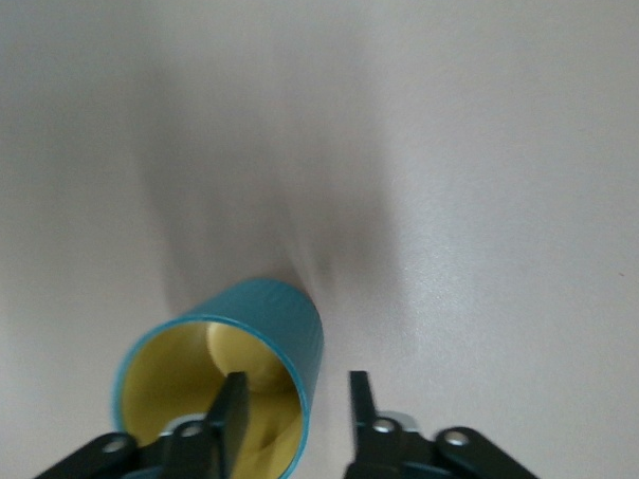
### Work out how far the cup located at column 171, row 378 is from the camera's viewpoint.
a. 20.3cm
b. 10.3cm
a

### what is distance of the spot at column 533, row 146 to the camera
a. 32.8cm
b. 22.9cm
b

### distance camera the spot at column 334, row 256
a. 62.0cm
b. 38.9cm
c. 24.5cm
c

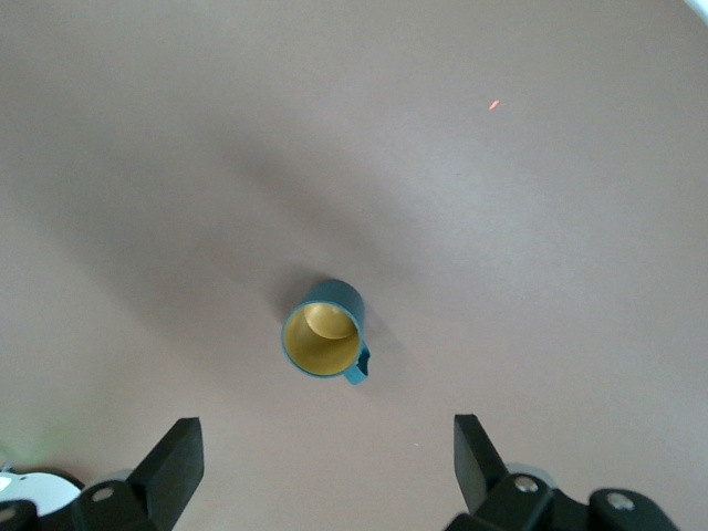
### Work out how far the spot at column 476, row 147 is from the camera's viewpoint.
a. 143.3cm
b. 46.1cm
c. 81.3cm
d. 252.7cm
b

### what is distance of the cup located at column 324, row 331 to the camera
a. 51.0cm
b. 36.4cm
a

### distance camera the spot at column 76, row 136
a. 15.9cm
b. 9.0cm
c. 28.2cm
d. 50.0cm
d

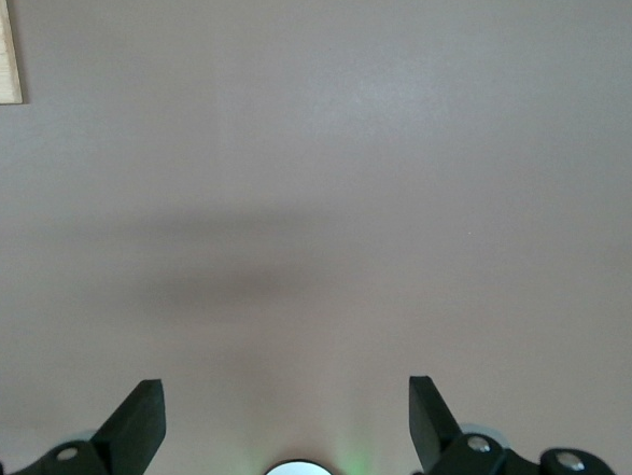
### Work out how far the spot at column 612, row 296 is from the camera's viewpoint.
a. 65.1cm
b. 34.6cm
a

### what is distance of the spot at column 109, row 103 to the camera
a. 58.9cm
b. 545.7cm
c. 123.6cm
d. 259.8cm
a

### distance camera the spot at column 228, row 369
a. 67.9cm
b. 148.3cm
c. 31.1cm
a

